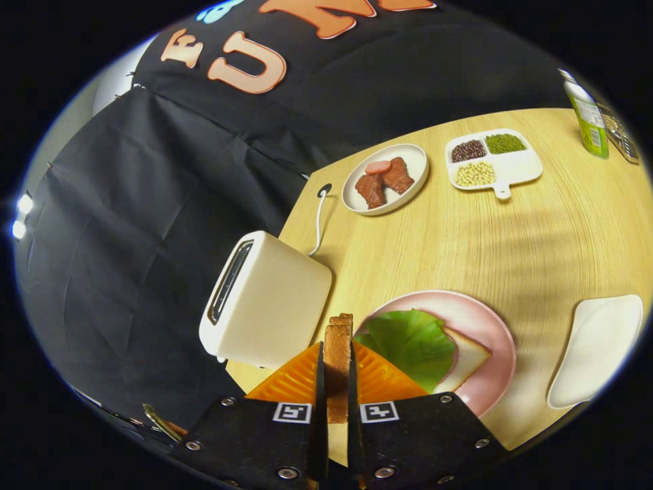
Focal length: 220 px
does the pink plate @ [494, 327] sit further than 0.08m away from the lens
yes

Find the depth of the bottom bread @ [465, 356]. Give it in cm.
Somewhere near 15.8cm.

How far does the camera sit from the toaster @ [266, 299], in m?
Somewhere near 0.289m.

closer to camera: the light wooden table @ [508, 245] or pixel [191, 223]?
The closer one is the light wooden table @ [508, 245].

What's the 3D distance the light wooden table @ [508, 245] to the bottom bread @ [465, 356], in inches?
They're about 6.2in apart.

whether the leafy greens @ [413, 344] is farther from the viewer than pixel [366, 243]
no

